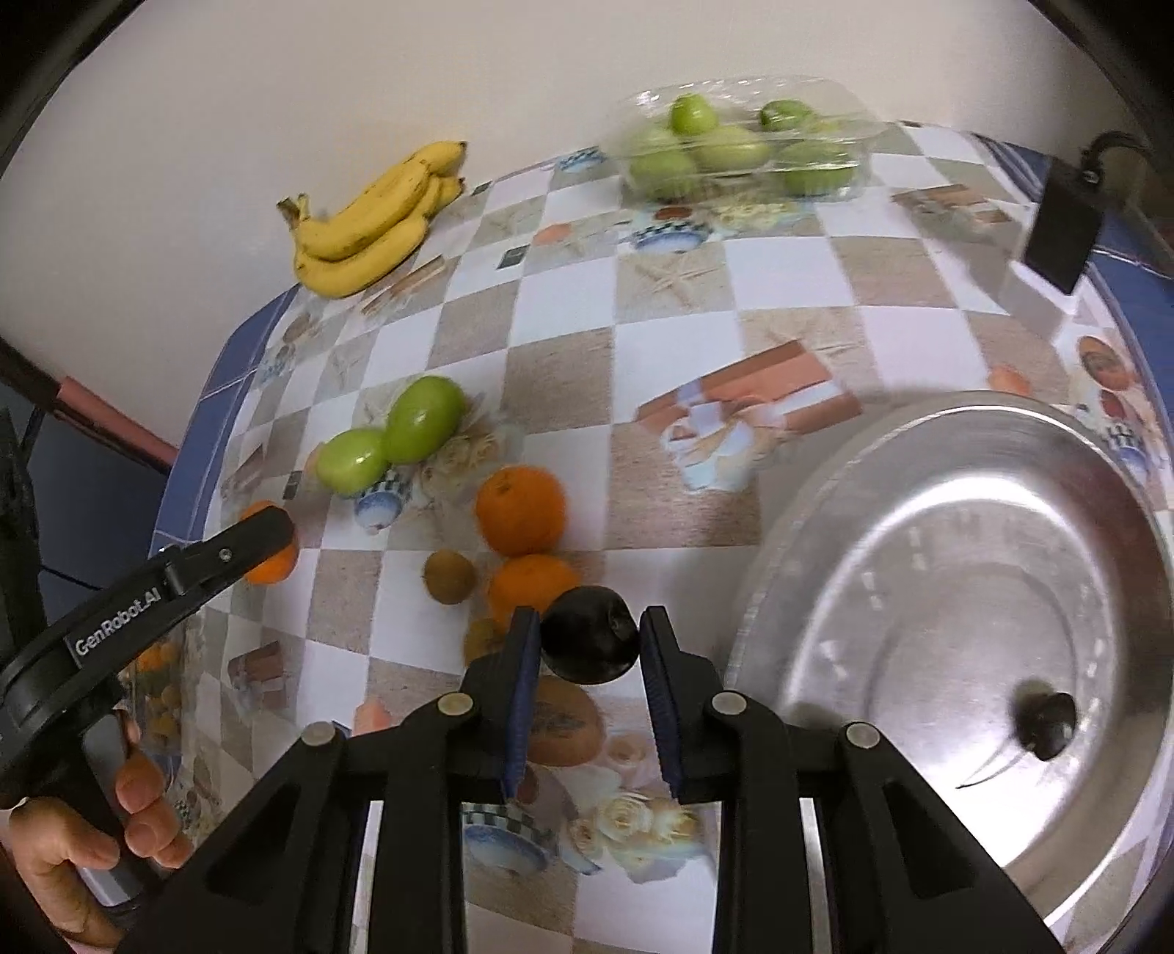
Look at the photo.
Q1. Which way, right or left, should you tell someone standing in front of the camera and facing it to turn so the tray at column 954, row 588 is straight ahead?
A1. Left

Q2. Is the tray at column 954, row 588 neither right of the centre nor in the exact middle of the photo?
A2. No

